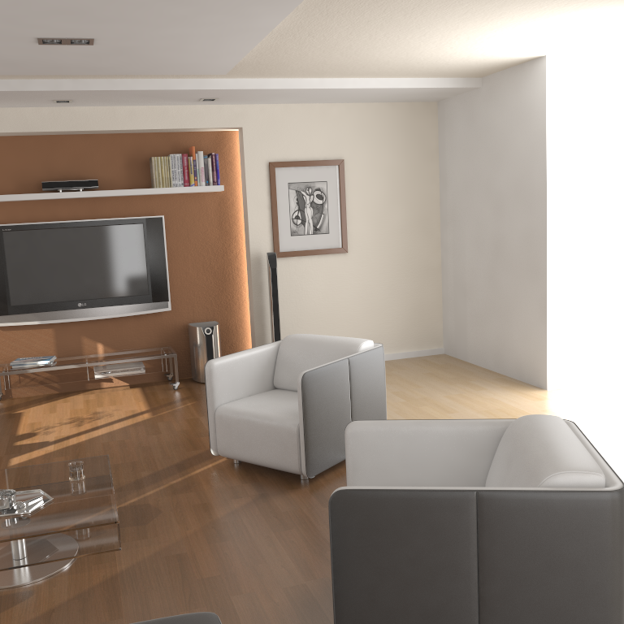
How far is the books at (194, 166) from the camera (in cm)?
661.9
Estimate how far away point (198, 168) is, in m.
6.620
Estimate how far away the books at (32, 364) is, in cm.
628.0
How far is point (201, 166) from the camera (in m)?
6.609
